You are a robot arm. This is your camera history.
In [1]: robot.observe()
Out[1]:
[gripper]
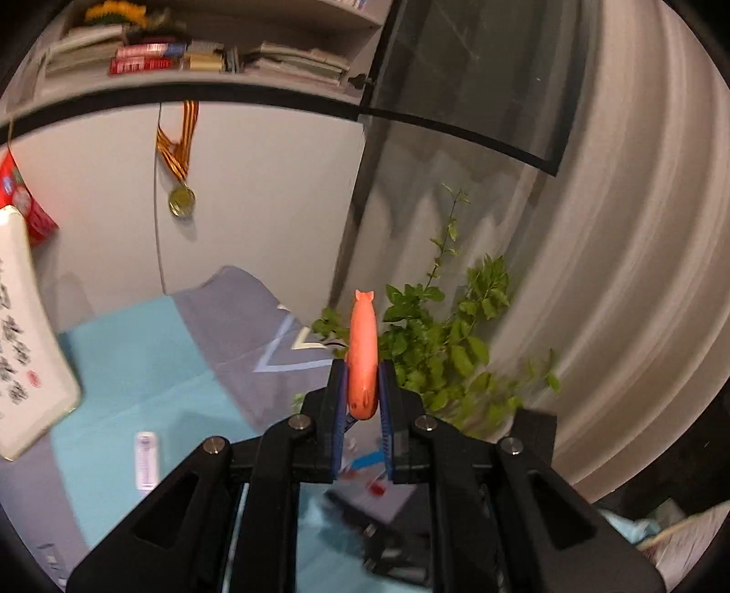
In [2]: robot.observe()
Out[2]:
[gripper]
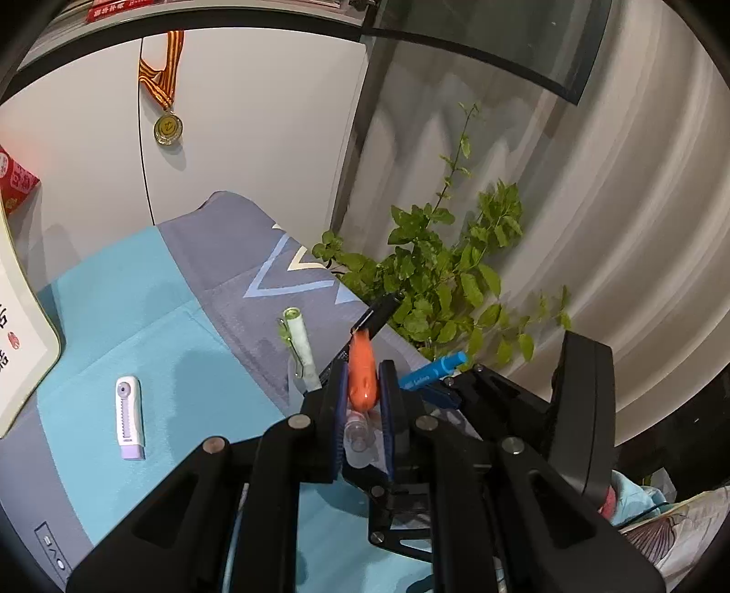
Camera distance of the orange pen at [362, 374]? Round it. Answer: 12 centimetres
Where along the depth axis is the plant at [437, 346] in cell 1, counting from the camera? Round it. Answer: 63 centimetres
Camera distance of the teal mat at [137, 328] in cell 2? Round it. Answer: 22 centimetres
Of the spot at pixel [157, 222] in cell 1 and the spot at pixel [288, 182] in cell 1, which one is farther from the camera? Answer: the spot at pixel [288, 182] in cell 1
